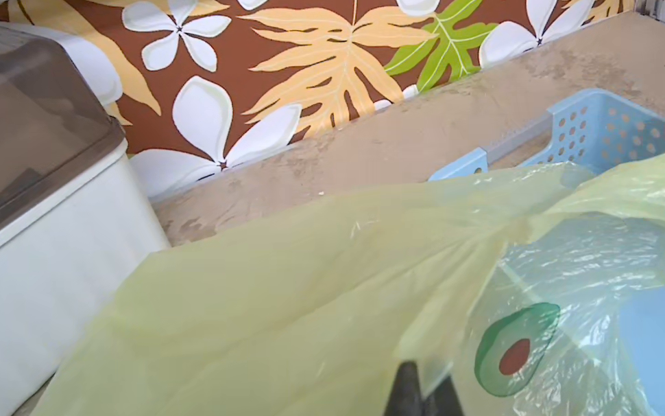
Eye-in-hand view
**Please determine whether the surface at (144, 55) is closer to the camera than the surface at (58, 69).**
Nope

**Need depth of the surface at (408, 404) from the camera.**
3.3 inches

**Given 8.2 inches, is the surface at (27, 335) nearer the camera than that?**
Nope

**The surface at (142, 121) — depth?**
21.9 inches

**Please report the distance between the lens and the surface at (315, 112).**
24.2 inches

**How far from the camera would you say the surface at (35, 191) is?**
14.3 inches

